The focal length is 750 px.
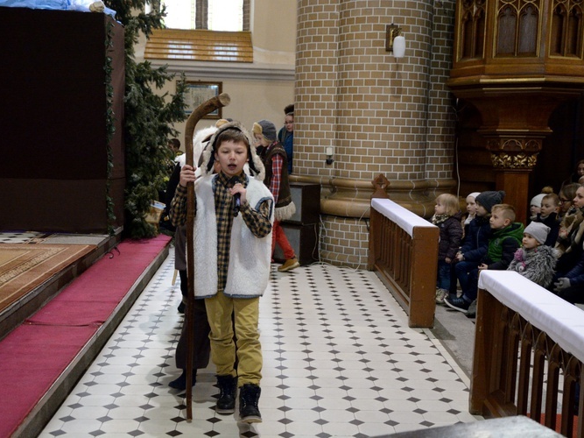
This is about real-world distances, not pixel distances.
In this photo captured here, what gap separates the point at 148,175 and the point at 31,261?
9.80 feet

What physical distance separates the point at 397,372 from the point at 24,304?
2.75m

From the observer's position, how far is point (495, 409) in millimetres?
4312

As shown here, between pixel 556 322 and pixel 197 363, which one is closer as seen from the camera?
pixel 556 322

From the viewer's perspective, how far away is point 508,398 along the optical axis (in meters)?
4.20

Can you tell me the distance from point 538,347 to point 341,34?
20.5 feet

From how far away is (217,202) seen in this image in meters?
4.21

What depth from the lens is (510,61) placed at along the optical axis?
26.2 ft

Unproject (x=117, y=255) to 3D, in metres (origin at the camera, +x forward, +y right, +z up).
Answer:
(8.28, -1.93, -0.40)

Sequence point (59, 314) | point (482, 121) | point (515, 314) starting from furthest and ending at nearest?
point (482, 121), point (59, 314), point (515, 314)

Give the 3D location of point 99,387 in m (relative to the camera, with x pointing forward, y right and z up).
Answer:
(4.78, -1.23, -1.08)

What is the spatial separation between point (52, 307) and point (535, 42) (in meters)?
5.50

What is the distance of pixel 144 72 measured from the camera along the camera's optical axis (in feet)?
31.2

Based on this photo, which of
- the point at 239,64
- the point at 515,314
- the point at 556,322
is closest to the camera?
the point at 556,322

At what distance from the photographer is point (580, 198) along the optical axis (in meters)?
6.41

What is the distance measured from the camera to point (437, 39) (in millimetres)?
9344

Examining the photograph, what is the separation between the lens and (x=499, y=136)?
842 cm

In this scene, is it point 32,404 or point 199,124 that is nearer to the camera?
point 32,404

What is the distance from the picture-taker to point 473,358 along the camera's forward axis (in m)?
4.54

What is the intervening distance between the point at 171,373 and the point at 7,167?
3848mm

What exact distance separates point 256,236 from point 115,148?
15.5 feet

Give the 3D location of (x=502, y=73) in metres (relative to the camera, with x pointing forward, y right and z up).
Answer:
(8.00, 2.25, 1.56)

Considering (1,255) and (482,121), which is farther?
(482,121)
